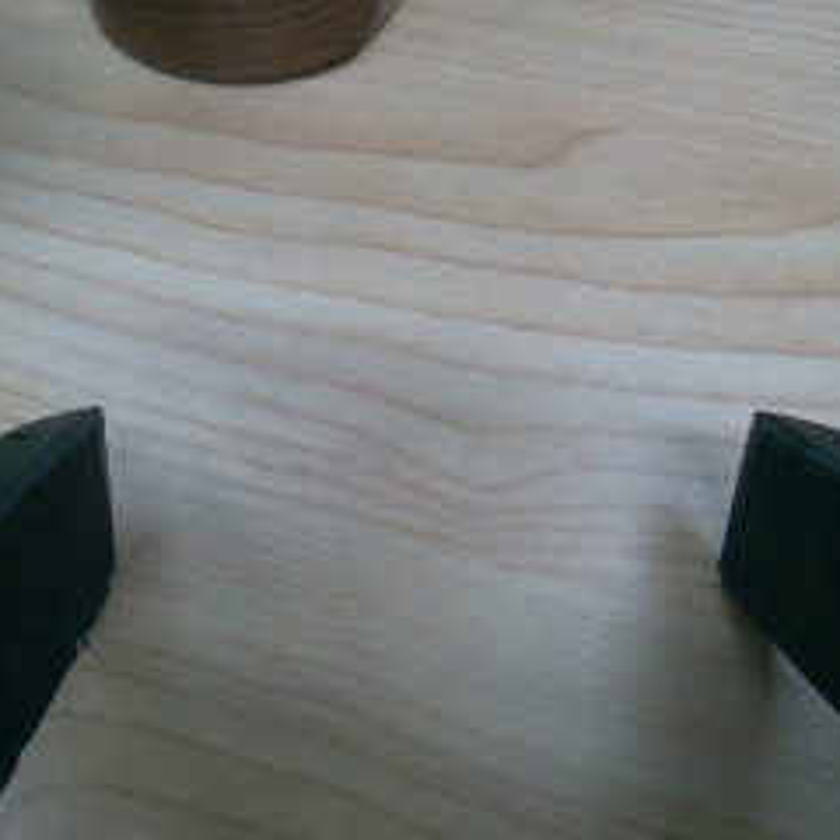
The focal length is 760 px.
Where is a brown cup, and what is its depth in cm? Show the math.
Pixel: (204, 40)
Opposite edges: (117, 42), (362, 42)
Size in the image = 362 - 117 = 245 px
True size ~ 4.7 cm
Depth = focal length * true size / size in the image = 760 * 4.7 / 245 = 14.6 cm
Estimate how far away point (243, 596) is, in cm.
10.0
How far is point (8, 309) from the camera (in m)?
0.12
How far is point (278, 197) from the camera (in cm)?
13.2
